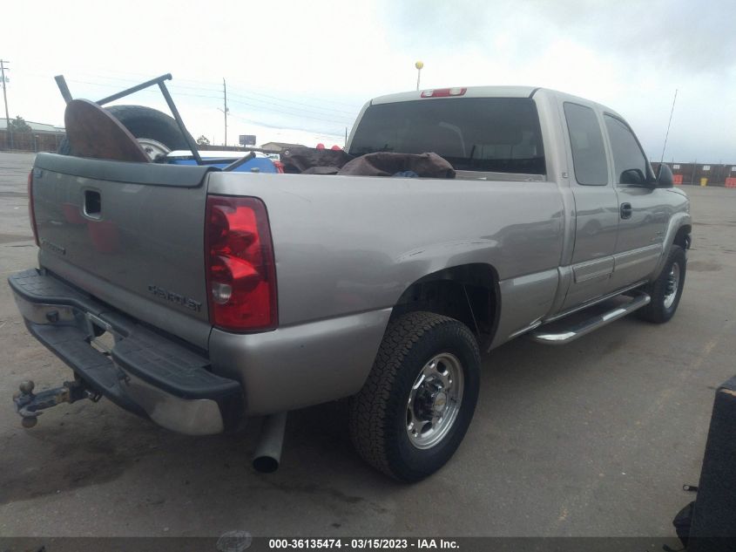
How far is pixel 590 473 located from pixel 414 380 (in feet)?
3.82

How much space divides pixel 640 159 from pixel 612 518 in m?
3.38

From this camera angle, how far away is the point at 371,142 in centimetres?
433

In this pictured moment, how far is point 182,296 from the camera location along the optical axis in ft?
6.73

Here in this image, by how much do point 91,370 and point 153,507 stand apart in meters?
0.68

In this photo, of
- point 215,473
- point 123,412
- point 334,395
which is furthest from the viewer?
point 123,412

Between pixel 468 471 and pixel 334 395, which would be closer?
pixel 334 395

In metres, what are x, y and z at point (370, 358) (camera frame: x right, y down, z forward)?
(0.01, 0.35, 2.27)

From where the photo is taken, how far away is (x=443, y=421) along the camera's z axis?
9.21 ft

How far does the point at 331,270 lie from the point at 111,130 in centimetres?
123

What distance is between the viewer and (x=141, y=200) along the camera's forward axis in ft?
7.01

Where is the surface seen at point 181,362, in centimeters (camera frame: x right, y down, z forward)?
(-71, 33, 202)

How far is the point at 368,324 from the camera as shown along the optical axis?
86.8 inches

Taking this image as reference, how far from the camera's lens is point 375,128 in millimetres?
4340

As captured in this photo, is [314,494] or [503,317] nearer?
[314,494]

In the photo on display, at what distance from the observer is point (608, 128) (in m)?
4.17

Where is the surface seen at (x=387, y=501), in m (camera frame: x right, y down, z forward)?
(0.09, 1.07, 2.52)

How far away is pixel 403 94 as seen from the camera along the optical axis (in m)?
4.25

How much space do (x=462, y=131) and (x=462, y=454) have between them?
2166mm

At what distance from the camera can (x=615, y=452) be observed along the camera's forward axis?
3.02m

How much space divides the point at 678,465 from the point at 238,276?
102 inches

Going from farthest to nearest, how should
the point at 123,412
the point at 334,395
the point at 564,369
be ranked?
the point at 564,369 → the point at 123,412 → the point at 334,395

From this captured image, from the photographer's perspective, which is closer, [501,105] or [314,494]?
[314,494]
